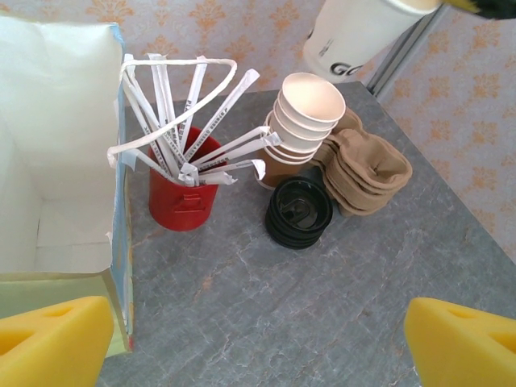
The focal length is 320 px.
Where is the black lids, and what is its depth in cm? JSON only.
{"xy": [298, 214], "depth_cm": 46.0}
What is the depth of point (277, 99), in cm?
41.3
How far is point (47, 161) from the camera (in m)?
0.357
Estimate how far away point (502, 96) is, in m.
0.604
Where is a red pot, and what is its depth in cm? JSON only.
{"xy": [184, 197], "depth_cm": 37.3}
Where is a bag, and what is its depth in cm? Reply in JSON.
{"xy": [57, 121], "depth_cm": 30.9}
